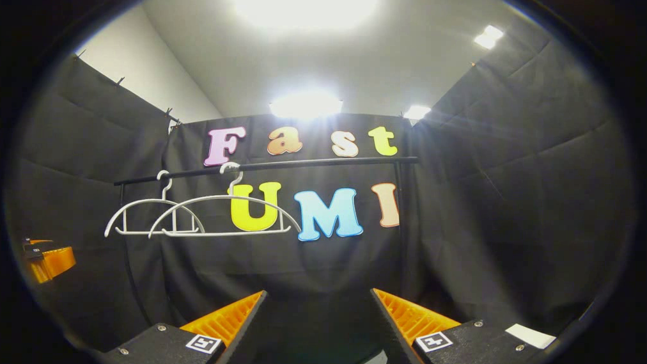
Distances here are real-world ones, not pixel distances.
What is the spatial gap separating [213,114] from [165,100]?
1271 mm

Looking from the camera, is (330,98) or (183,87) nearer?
(183,87)

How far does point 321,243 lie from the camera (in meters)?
1.02

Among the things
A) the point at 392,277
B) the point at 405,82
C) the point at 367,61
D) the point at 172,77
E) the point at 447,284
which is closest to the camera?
the point at 447,284

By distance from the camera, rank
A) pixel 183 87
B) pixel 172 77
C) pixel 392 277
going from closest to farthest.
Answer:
pixel 392 277 < pixel 172 77 < pixel 183 87

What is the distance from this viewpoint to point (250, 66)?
1922 millimetres

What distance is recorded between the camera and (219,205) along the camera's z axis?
1101 mm

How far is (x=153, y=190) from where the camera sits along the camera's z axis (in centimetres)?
95.1

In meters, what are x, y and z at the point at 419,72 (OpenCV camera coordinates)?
(1.232, -1.643, 2.103)

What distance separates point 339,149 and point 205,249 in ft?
3.49

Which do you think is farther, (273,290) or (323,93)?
(323,93)

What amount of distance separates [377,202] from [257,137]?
35.55 inches

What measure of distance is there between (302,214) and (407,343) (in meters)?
1.04

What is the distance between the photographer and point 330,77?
2.33 meters

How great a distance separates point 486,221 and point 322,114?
4.226ft

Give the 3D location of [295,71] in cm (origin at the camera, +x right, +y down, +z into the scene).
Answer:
(-32.8, -153.5, 216.2)

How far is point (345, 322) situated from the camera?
86.3 cm

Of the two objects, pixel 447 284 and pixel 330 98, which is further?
pixel 330 98

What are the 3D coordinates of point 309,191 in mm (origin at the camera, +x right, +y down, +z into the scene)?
(-78, 61, 1158)

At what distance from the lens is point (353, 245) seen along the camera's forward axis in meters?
1.03

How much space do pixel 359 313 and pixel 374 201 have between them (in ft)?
2.41

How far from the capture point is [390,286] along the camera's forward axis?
38.59 inches

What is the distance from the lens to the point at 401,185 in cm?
122.1
